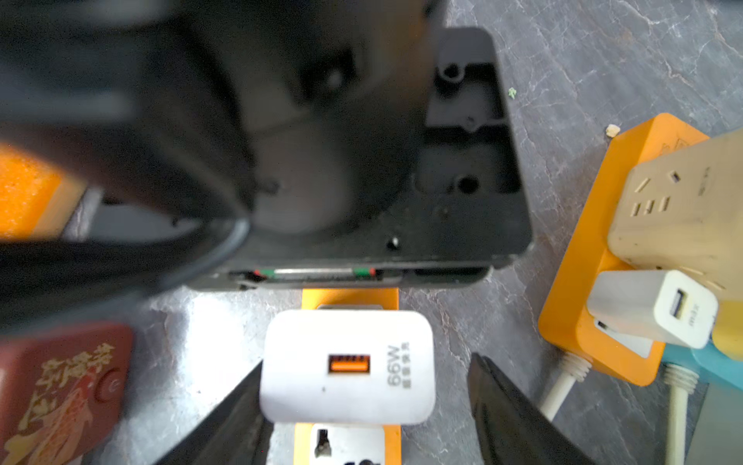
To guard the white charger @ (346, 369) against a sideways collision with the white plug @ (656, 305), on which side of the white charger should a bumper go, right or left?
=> right
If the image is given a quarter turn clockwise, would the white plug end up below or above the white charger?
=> below
